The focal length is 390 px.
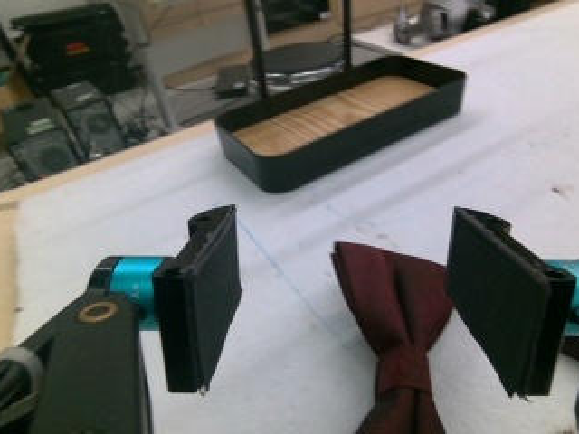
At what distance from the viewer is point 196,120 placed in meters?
2.05

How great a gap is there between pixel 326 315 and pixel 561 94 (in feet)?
1.09

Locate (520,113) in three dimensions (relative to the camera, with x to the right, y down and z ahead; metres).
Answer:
(0.198, -0.089, 0.326)

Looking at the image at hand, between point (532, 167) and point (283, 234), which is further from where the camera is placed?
point (532, 167)

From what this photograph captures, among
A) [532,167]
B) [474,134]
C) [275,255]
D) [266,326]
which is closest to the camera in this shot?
[266,326]

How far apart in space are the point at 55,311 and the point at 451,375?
0.19 m

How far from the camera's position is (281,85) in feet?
3.78

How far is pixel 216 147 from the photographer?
0.34m

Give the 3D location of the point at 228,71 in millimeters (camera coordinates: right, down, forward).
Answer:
(-373, -904, 2438)

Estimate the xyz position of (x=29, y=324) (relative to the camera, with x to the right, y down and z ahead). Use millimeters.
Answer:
(-130, 54, 200)

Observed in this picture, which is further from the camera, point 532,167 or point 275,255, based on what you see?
point 532,167

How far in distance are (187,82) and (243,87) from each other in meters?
0.48

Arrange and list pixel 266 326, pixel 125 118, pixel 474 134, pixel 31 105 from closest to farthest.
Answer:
pixel 266 326 < pixel 474 134 < pixel 31 105 < pixel 125 118

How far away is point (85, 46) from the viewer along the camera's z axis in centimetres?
236.1

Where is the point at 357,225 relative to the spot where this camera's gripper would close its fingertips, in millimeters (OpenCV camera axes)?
(25, -2, 119)

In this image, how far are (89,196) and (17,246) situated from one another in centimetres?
5.9

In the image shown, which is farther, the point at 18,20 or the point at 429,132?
the point at 18,20

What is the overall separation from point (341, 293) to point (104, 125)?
5.004 ft

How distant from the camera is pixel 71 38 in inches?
90.93

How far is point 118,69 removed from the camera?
2.50 meters

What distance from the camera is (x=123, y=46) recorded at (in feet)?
8.10

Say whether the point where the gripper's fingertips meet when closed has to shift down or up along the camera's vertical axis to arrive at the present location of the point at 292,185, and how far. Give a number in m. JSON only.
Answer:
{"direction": "up", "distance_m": 0.028}

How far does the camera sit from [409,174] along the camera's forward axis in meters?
0.27

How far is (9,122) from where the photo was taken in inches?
51.93

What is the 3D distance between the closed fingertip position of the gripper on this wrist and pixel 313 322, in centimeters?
7.9

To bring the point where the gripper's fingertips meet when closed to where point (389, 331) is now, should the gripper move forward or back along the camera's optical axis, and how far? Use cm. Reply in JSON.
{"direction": "forward", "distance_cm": 4.3}

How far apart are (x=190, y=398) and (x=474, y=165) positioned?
0.23 m
